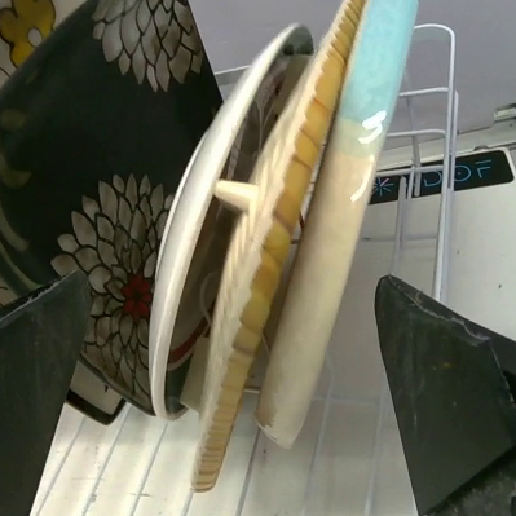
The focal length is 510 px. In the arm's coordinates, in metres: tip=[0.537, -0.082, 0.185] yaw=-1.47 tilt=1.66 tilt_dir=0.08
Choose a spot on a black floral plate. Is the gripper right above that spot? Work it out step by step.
Black floral plate: at (61, 179)
Where the gripper would land: (339, 475)
Error right in the picture: about -0.086 m
Error up in the picture: about 0.083 m
Picture right, in the arm's axes = (cos(yaw), sin(yaw)) = (cos(-1.47), sin(-1.47)) = (0.101, -0.995)
Picture up, in the arm's axes = (-sin(yaw), cos(yaw)) = (0.995, 0.101)
Move = error right * picture right + error up * picture up = -0.086 * (0.101, -0.995) + 0.083 * (0.995, 0.101) = (0.074, 0.094) m
Target = tip + move = (0.537, -0.082) + (0.074, 0.094) = (0.611, 0.012) m
Length of the move = sqrt(0.074^2 + 0.094^2) = 0.120 m
Lined up (within 0.02 m)? 0.120 >= 0.02, so no
